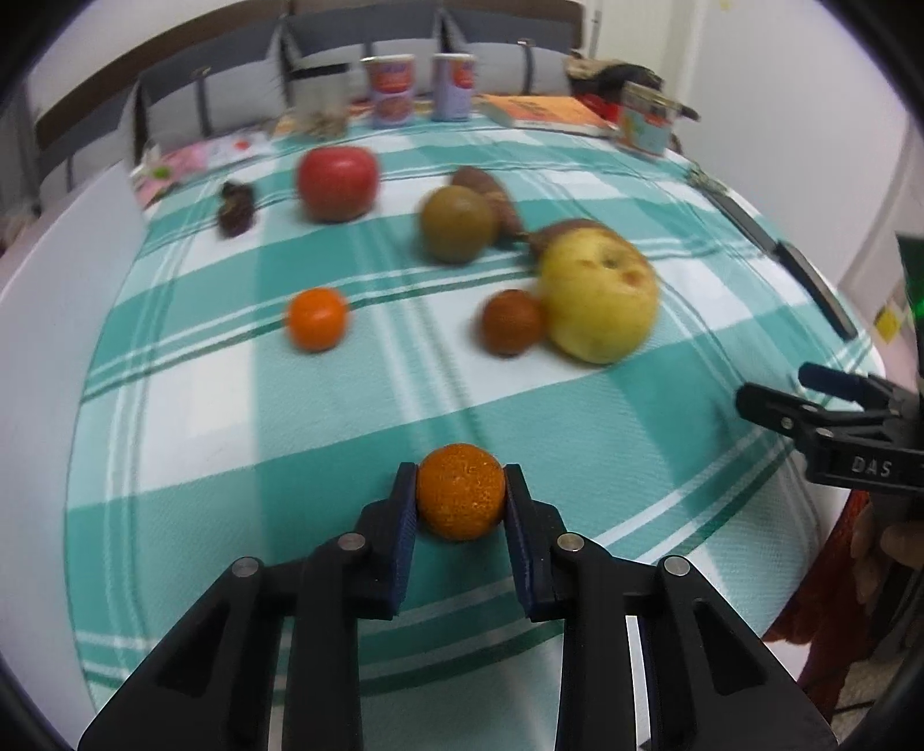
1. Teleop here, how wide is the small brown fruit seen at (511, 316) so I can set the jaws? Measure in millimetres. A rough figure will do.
29 mm.
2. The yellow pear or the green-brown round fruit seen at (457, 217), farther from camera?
The green-brown round fruit.
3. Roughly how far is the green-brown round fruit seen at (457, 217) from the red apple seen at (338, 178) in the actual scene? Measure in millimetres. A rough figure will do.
98 mm.
